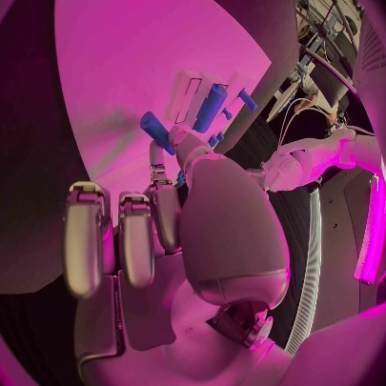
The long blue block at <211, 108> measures 0.024 metres across.
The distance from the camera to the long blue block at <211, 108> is 0.161 metres.
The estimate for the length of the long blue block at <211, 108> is 0.065 metres.
